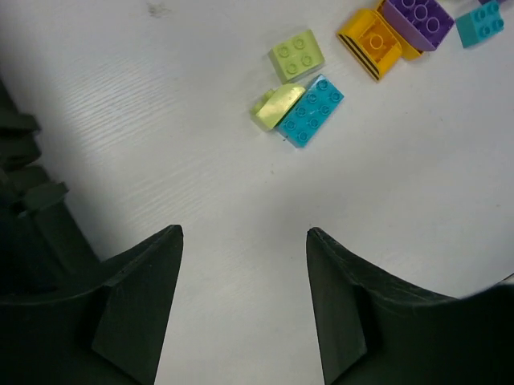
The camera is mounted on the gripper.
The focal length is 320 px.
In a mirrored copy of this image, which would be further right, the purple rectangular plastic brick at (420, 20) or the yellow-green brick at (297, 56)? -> the yellow-green brick
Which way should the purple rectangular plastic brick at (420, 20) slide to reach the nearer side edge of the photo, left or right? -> right
